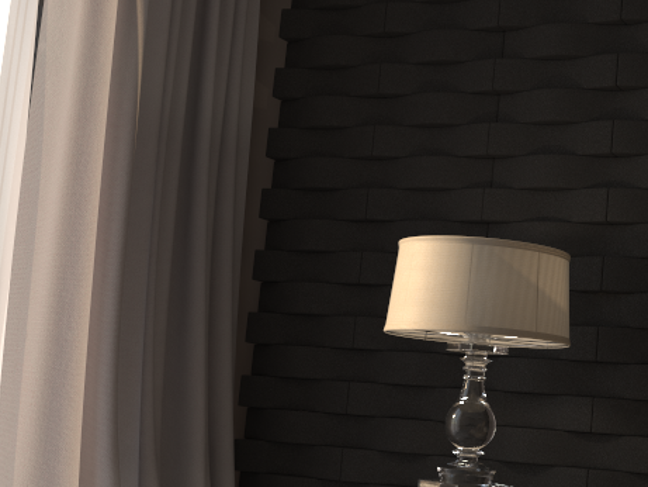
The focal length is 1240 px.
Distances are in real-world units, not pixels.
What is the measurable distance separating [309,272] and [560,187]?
0.89m

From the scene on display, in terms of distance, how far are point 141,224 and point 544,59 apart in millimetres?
1248

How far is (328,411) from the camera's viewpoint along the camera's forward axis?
387 centimetres

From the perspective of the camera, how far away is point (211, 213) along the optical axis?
4016 mm

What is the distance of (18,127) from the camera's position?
3.35 m

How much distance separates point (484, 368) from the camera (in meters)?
3.06

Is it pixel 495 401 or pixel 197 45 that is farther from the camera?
pixel 197 45

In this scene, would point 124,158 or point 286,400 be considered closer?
point 124,158

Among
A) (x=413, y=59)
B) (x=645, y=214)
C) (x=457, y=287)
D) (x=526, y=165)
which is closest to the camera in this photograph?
(x=457, y=287)

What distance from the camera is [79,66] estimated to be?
11.5 feet

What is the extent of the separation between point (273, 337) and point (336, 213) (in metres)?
0.44

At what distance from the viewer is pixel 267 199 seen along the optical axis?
162 inches

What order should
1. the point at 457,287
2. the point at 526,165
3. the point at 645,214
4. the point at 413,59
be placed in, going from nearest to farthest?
the point at 457,287 → the point at 645,214 → the point at 526,165 → the point at 413,59

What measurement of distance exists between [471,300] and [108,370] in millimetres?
1071

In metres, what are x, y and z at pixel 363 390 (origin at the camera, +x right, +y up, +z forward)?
(0.12, -0.44, 3.80)

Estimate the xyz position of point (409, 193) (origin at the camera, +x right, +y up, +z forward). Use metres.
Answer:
(0.26, 0.15, 3.85)

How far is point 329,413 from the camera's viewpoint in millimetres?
3908

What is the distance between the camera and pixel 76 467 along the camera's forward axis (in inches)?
133

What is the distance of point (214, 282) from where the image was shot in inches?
159

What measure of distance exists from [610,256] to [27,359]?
154cm

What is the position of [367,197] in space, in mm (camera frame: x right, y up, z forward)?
(135, 141, 3903)

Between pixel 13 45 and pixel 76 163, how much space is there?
1.11ft

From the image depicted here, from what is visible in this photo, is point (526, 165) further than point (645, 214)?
Yes
